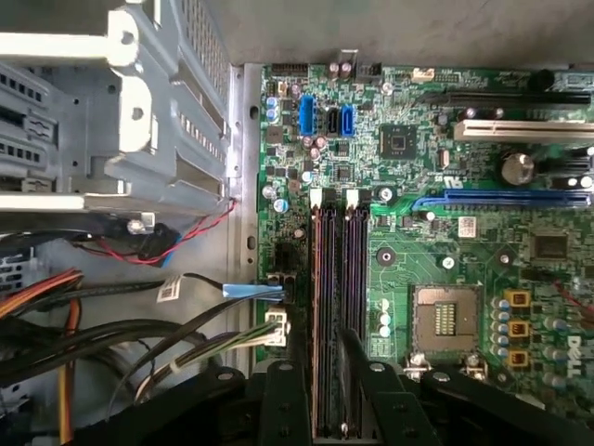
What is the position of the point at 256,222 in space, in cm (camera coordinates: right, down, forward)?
(-2.6, -0.3, 23.4)

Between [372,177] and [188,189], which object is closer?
[188,189]

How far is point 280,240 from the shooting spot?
0.745ft

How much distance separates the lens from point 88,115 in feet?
0.786

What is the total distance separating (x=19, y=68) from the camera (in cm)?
20.3

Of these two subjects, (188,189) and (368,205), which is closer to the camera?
(188,189)

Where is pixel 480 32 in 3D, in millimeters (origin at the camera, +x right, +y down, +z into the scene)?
(97, -103, 193)

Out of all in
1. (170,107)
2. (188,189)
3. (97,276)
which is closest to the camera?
(170,107)

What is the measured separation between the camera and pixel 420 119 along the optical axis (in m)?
0.229

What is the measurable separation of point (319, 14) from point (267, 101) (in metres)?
0.058

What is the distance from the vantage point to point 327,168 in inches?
8.97

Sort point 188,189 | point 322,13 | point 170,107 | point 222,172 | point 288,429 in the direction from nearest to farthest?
point 288,429 < point 170,107 < point 188,189 < point 322,13 < point 222,172

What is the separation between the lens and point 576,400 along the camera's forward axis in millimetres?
230

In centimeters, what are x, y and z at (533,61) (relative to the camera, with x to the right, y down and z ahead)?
(14.6, -10.2, 22.5)

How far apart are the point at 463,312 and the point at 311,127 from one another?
0.488 ft

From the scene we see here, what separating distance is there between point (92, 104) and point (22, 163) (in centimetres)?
6.0

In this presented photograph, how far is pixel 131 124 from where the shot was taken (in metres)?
0.085

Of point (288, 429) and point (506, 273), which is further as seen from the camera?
point (506, 273)

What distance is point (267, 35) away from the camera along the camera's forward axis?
198mm

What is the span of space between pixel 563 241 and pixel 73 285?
0.308 meters

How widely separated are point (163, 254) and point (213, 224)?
46mm

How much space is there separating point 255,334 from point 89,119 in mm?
178

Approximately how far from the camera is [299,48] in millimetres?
212
